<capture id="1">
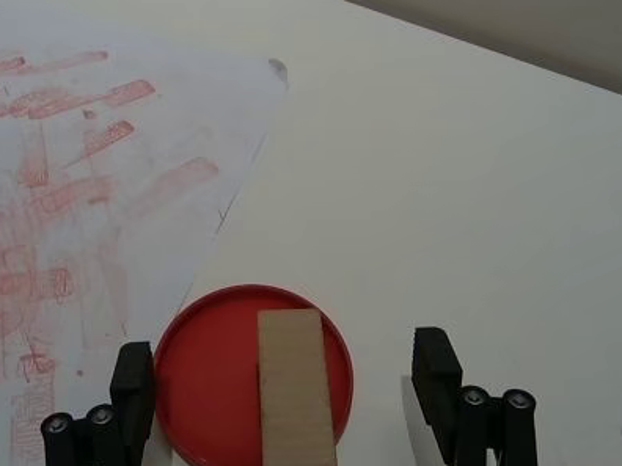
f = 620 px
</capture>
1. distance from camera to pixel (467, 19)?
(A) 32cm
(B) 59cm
(A) 32cm
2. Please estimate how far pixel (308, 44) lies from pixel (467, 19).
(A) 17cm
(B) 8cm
(B) 8cm
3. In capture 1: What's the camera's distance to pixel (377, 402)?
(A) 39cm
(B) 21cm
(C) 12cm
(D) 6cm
(B) 21cm
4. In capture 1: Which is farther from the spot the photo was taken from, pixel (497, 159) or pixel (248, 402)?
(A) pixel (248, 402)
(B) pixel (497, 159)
(B) pixel (497, 159)
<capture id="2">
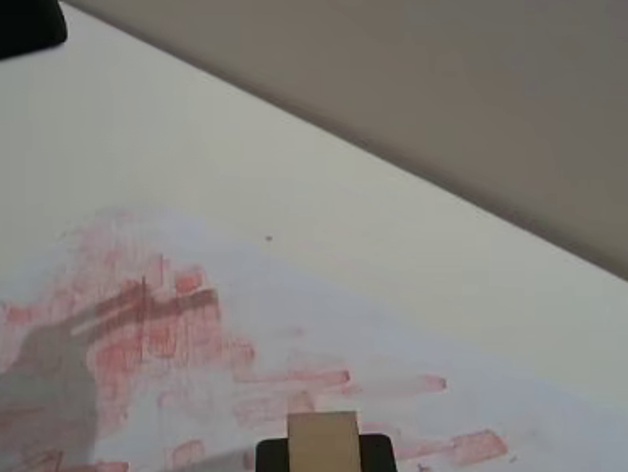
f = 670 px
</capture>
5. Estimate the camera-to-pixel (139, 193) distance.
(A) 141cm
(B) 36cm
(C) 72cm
(B) 36cm
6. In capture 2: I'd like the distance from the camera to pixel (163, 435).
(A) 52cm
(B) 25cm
(B) 25cm
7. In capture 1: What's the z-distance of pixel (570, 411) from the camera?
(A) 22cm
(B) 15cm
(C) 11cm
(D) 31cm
(A) 22cm
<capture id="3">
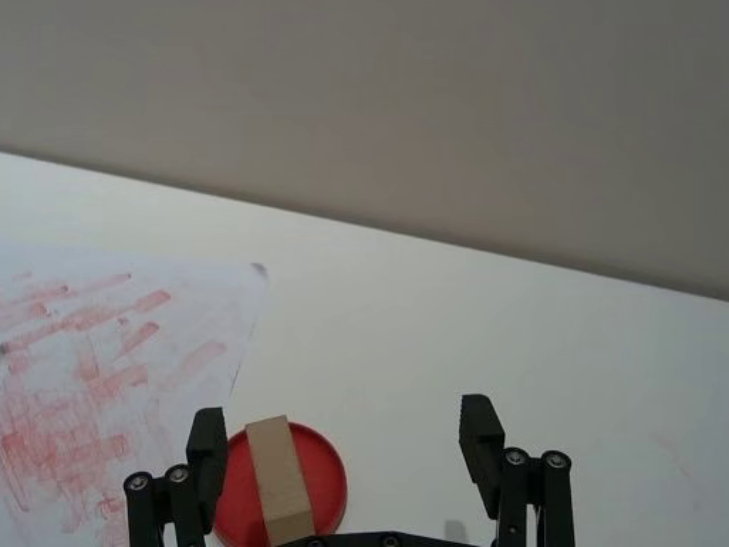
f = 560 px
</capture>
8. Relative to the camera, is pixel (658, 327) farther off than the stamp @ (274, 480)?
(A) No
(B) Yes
(B) Yes
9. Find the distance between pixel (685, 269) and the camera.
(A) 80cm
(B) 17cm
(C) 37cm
(C) 37cm
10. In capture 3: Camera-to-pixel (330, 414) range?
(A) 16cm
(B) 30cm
(B) 30cm
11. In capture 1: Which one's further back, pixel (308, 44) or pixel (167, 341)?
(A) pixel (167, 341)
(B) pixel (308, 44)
(B) pixel (308, 44)
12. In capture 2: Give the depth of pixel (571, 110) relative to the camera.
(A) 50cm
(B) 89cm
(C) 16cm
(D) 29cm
(D) 29cm
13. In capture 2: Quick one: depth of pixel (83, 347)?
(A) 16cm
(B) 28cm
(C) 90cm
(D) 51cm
(B) 28cm
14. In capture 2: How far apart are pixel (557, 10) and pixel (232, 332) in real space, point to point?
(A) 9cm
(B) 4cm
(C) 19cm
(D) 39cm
(C) 19cm
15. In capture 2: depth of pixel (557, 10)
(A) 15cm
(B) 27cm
(B) 27cm
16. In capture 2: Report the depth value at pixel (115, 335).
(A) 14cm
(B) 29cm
(B) 29cm
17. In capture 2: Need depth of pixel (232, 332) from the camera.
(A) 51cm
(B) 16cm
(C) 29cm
(C) 29cm
